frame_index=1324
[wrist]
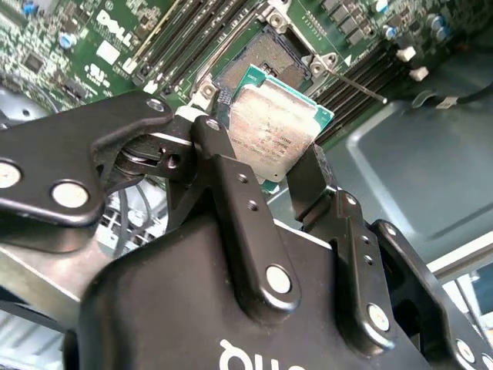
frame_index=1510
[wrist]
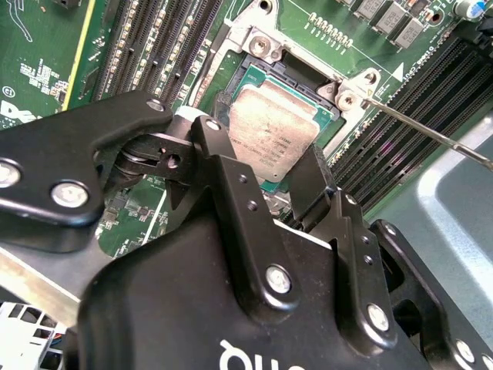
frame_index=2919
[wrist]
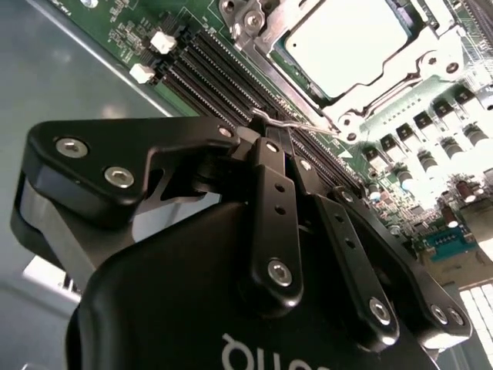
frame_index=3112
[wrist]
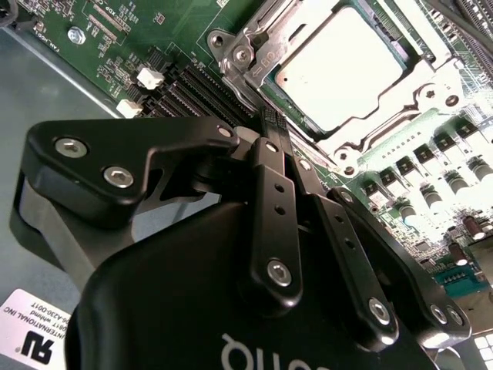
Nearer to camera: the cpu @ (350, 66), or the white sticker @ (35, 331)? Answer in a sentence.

Of the white sticker @ (35, 331) and the cpu @ (350, 66), the one nearer the lens is the white sticker.

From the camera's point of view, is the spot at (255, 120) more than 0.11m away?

yes

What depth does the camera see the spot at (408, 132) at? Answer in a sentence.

The spot at (408, 132) has a depth from the camera of 0.150m.

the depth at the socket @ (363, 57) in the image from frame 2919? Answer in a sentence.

The distance between the lens and the socket @ (363, 57) in the image from frame 2919 is 0.142m.

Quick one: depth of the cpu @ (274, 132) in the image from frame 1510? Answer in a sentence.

The z-distance from the camera to the cpu @ (274, 132) in the image from frame 1510 is 0.144m.

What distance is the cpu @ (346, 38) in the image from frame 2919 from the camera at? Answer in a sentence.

Relative to the camera, the cpu @ (346, 38) in the image from frame 2919 sits at a depth of 0.138m.

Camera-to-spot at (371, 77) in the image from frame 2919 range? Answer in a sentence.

The distance between the lens and the spot at (371, 77) in the image from frame 2919 is 0.148m.

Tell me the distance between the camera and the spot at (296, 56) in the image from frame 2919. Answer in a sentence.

Measured from the camera, the spot at (296, 56) in the image from frame 2919 is 0.145m away.

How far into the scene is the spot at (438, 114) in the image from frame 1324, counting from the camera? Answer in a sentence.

The z-distance from the camera to the spot at (438, 114) in the image from frame 1324 is 0.218m.

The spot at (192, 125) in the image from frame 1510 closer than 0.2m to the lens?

yes

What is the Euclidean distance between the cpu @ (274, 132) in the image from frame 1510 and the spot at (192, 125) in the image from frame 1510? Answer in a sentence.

Taking depth into account, the cpu @ (274, 132) in the image from frame 1510 and the spot at (192, 125) in the image from frame 1510 are 0.043m apart.

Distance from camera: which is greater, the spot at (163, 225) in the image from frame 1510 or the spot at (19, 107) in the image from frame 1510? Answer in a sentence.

In terms of distance to the camera, between the spot at (163, 225) in the image from frame 1510 and the spot at (19, 107) in the image from frame 1510 the larger belongs to the spot at (163, 225) in the image from frame 1510.

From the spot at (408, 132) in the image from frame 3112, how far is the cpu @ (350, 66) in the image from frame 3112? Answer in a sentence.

A straight line from the spot at (408, 132) in the image from frame 3112 to the cpu @ (350, 66) in the image from frame 3112 would be 0.048m long.

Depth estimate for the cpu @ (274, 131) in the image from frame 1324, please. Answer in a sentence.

From where the picture was taken, the cpu @ (274, 131) in the image from frame 1324 is about 0.148m away.

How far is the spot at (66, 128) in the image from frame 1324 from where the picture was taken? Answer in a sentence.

The spot at (66, 128) in the image from frame 1324 lies at roughly 0.075m from the camera.

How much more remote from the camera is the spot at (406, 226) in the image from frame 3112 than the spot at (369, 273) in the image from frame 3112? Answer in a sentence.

The depth of the spot at (406, 226) in the image from frame 3112 minus the depth of the spot at (369, 273) in the image from frame 3112 comes out to 0.100m.

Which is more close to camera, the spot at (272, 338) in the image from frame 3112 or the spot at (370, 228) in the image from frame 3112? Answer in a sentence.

In the depth comparison of the spot at (272, 338) in the image from frame 3112 and the spot at (370, 228) in the image from frame 3112, the closer one is the spot at (272, 338) in the image from frame 3112.

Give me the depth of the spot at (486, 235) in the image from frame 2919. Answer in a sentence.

The camera is separated from the spot at (486, 235) in the image from frame 2919 by 0.175m.

